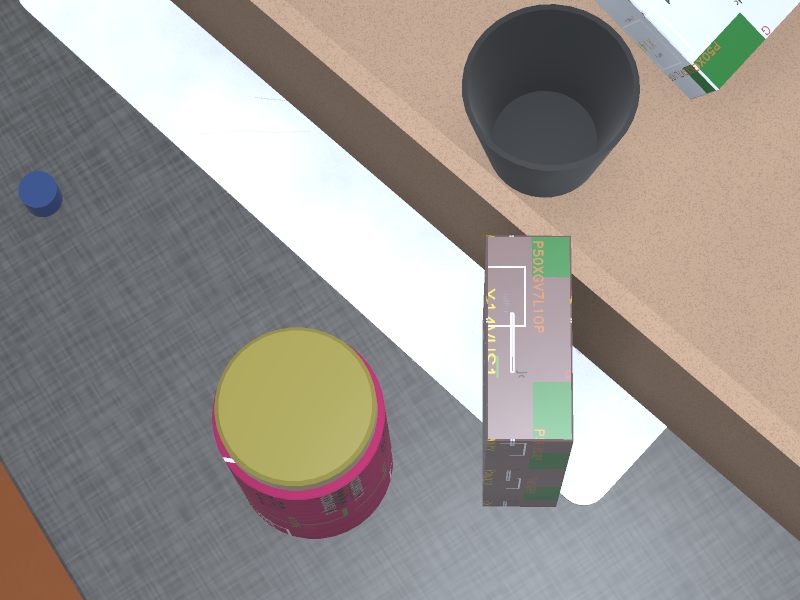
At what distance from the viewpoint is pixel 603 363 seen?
1075mm

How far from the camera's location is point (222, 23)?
1105 mm

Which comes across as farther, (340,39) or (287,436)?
(340,39)

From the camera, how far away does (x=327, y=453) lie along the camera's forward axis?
93.8cm

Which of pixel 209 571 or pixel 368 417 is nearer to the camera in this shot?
pixel 368 417

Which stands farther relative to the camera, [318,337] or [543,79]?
[543,79]

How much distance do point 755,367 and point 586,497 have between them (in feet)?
0.37

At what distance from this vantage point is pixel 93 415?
1.09 metres

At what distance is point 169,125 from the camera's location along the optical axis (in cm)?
113.3

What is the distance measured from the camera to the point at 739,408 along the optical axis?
0.96 meters

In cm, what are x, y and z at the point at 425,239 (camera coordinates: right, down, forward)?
(1.4, -3.3, 111.2)

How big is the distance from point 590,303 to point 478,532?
14.8 cm

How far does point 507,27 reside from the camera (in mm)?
1058

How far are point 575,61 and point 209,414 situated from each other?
10.62 inches

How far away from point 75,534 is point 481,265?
0.26 meters

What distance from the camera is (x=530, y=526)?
3.513 ft

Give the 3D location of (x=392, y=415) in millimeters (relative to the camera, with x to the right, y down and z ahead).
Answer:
(-4, 61, 1088)

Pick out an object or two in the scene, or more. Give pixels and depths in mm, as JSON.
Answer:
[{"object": "jar", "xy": [304, 432], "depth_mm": 941}, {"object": "cap", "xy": [40, 194], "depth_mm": 1109}]
